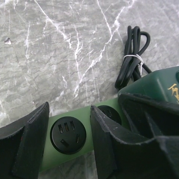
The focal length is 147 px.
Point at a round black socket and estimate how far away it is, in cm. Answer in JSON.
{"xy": [68, 135], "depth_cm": 14.0}
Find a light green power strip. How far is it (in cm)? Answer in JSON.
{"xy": [85, 119], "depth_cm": 15.8}
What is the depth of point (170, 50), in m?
0.340
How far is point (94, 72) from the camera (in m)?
0.239
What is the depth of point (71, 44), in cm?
25.0
